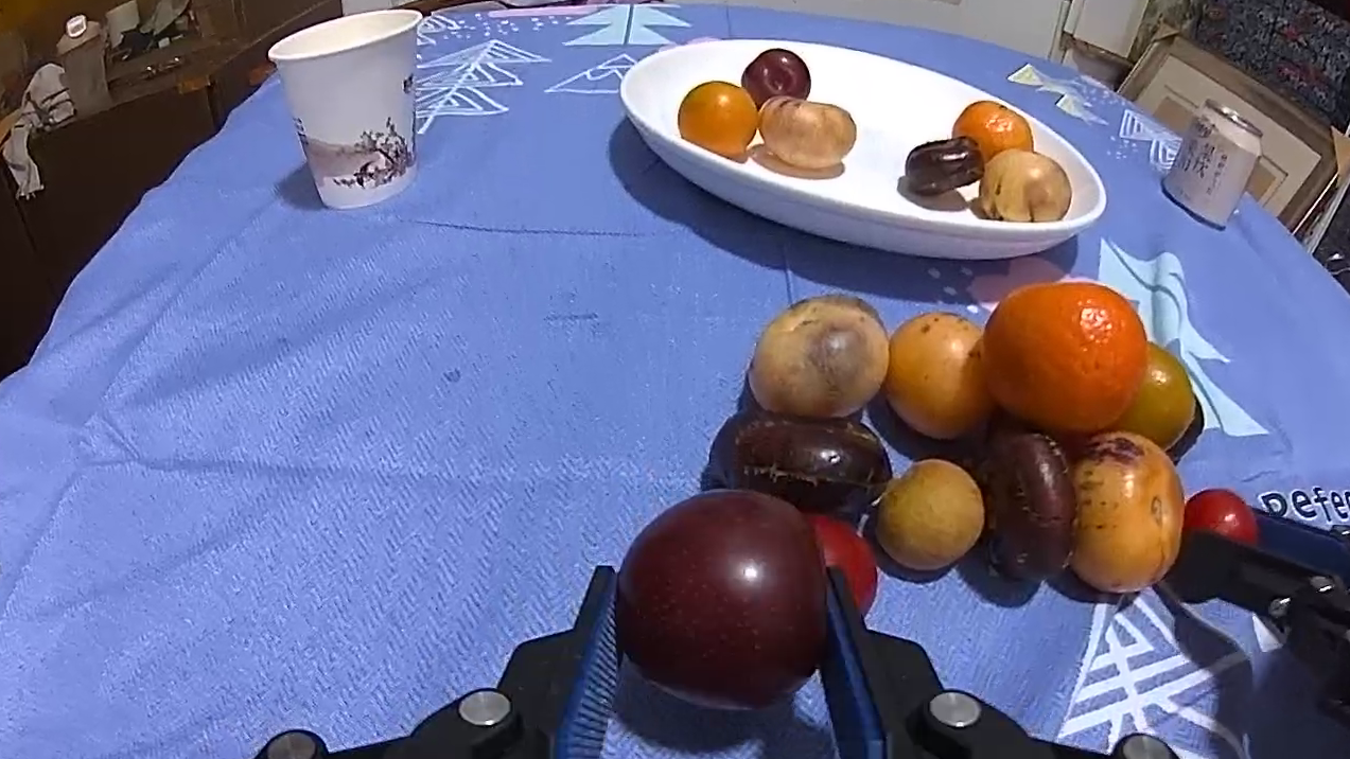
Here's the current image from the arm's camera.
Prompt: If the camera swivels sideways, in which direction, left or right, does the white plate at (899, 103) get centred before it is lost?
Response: Right.

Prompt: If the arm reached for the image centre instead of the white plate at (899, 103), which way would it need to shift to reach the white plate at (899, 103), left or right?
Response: Right.

